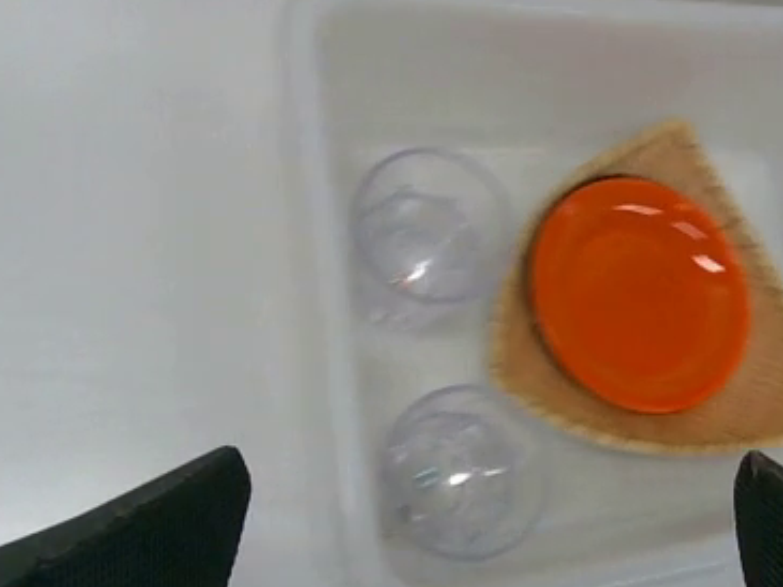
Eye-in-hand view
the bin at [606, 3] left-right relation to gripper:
right
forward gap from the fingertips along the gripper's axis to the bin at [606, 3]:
38cm
